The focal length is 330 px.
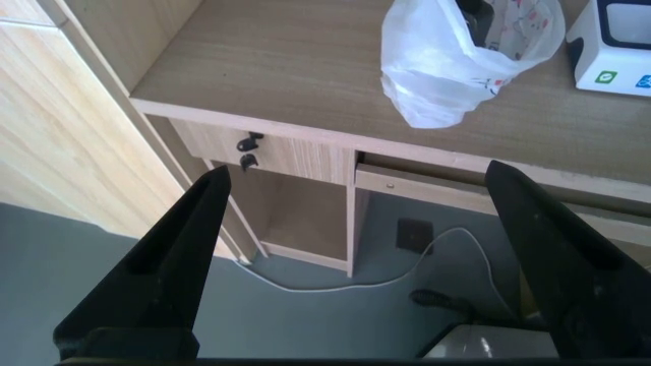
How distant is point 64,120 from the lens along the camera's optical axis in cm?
52.9

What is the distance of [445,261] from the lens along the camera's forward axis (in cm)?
104.9

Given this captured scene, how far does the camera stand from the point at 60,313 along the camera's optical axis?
105.1 centimetres

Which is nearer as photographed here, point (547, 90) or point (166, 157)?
point (547, 90)

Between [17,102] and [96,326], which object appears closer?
[96,326]

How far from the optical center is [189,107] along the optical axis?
44.6 cm

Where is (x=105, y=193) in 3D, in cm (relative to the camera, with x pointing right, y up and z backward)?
(-52.5, -0.9, -77.9)

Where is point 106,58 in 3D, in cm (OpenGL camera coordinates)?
(-28.3, 17.0, -41.9)

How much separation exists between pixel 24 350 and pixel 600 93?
1.535 metres

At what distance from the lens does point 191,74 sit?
0.481m

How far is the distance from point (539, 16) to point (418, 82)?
0.872ft

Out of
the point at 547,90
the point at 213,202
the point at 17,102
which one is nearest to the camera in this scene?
the point at 213,202

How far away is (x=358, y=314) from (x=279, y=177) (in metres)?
0.482

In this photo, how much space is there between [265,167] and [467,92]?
1.084 ft

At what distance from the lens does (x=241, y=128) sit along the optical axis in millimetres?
457

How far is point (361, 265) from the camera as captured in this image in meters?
1.060

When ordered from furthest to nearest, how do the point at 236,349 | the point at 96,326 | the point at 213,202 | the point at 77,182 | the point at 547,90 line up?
the point at 236,349
the point at 77,182
the point at 547,90
the point at 213,202
the point at 96,326

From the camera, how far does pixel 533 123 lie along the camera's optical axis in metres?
0.412

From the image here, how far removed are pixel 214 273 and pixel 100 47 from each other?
823 mm

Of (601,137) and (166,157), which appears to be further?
(166,157)

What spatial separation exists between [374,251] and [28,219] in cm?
131.1

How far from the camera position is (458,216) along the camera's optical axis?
44.58 inches

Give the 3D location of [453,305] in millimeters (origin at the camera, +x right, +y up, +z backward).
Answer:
(386, -348, -979)
